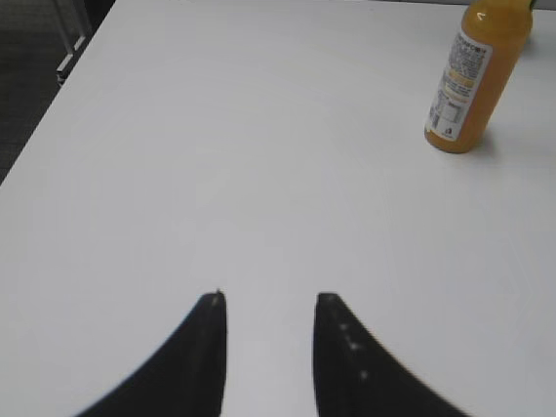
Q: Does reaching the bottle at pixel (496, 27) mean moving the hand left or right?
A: right
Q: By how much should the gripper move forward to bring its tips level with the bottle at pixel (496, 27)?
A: ~29.9 cm
